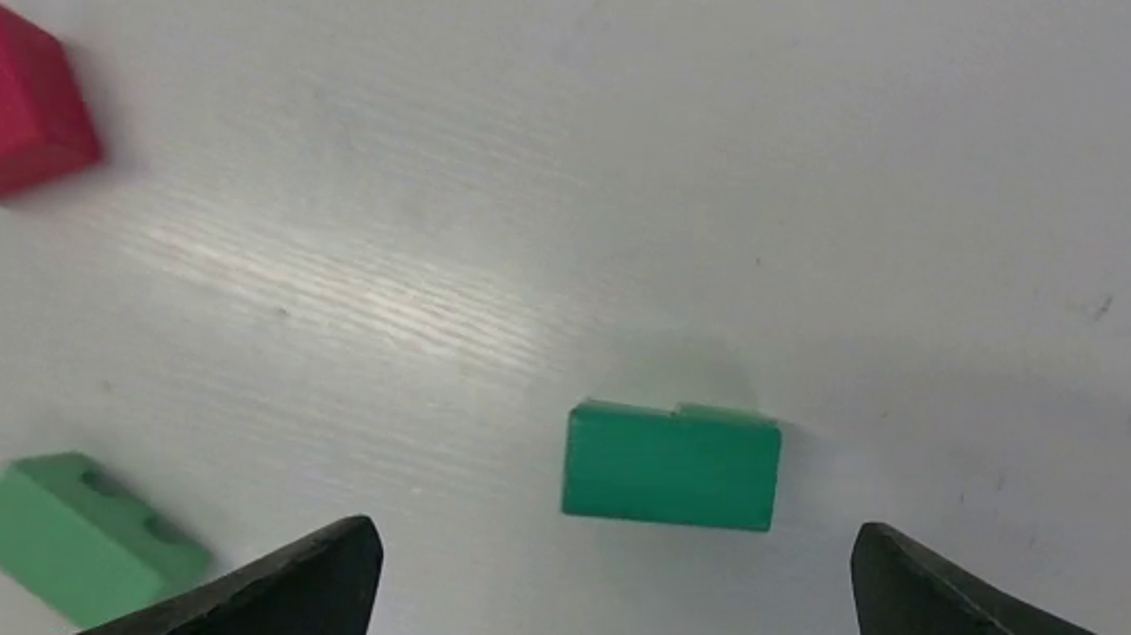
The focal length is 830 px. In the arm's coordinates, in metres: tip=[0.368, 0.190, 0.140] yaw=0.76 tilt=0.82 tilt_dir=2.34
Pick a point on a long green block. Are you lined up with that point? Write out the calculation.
Long green block: at (58, 523)
Where the gripper would land if lowered vertically: (627, 486)
Error right in the image ~ -0.170 m
Error up in the image ~ -0.014 m
Image right, in the arm's axes = (cos(yaw), sin(yaw)) = (cos(0.76), sin(0.76)) = (0.725, 0.689)
Image up, in the arm's axes = (-sin(yaw), cos(yaw)) = (-0.689, 0.725)
Move = error right * image right + error up * image up = -0.170 * (0.725, 0.689) + (-0.014) * (-0.689, 0.725) = (-0.114, -0.127) m
Goal = tip + move = (0.368, 0.190) + (-0.114, -0.127) = (0.254, 0.063) m
Length of the move = sqrt((-0.114)**2 + (-0.127)**2) = 0.171 m
Lined up (within 0.02 m)? 0.171 >= 0.02, so no
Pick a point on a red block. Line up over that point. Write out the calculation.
Red block: at (20, 128)
Where the gripper would land if lowered vertically: (627, 486)
Error right in the image ~ -0.174 m
Error up in the image ~ 0.102 m
Image right, in the arm's axes = (cos(yaw), sin(yaw)) = (cos(0.76), sin(0.76)) = (0.725, 0.689)
Image up, in the arm's axes = (-sin(yaw), cos(yaw)) = (-0.689, 0.725)
Move = error right * image right + error up * image up = -0.174 * (0.725, 0.689) + 0.102 * (-0.689, 0.725) = (-0.196, -0.046) m
Goal = tip + move = (0.368, 0.190) + (-0.196, -0.046) = (0.172, 0.144) m
Length of the move = sqrt((-0.196)**2 + (-0.046)**2) = 0.201 m
Lined up already (within 0.02 m)? 0.201 >= 0.02, so no
